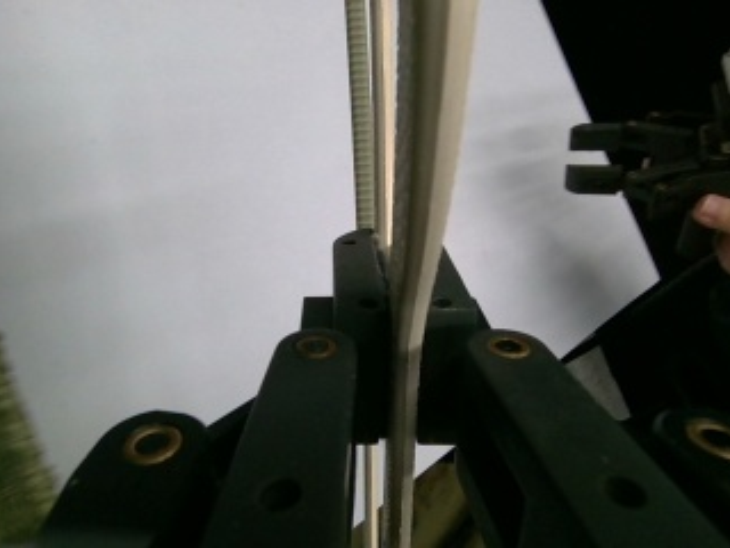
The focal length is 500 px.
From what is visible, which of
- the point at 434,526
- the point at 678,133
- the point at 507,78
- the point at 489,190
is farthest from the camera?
the point at 507,78

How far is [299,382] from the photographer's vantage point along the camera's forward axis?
0.07 metres

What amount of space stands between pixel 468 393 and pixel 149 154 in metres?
0.26

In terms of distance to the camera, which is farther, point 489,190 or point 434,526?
point 489,190

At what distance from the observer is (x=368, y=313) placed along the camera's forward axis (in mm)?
85

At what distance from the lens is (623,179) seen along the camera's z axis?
37.9cm

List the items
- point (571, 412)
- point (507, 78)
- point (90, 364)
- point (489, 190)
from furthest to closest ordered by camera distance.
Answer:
1. point (507, 78)
2. point (489, 190)
3. point (90, 364)
4. point (571, 412)

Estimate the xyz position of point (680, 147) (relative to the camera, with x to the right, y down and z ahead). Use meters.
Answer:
(0.244, -0.098, 0.386)

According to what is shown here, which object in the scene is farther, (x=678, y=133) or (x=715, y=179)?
(x=678, y=133)

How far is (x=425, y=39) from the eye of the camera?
0.147ft

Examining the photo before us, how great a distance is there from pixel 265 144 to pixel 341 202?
0.07 metres

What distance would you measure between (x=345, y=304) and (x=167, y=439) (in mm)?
38

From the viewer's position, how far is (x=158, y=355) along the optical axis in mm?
257

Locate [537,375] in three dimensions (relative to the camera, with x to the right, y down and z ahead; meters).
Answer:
(0.024, 0.014, 0.071)

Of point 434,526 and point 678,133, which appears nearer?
point 434,526

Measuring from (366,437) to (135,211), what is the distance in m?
0.23

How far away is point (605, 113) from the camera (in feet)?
2.25

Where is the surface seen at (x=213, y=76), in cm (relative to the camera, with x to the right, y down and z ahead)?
(-9.8, -12.7, 31.5)

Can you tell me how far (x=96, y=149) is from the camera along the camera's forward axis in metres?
0.26

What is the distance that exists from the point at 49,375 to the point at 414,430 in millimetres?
214

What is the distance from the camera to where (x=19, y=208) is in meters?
0.23

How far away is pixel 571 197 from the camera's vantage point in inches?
21.14
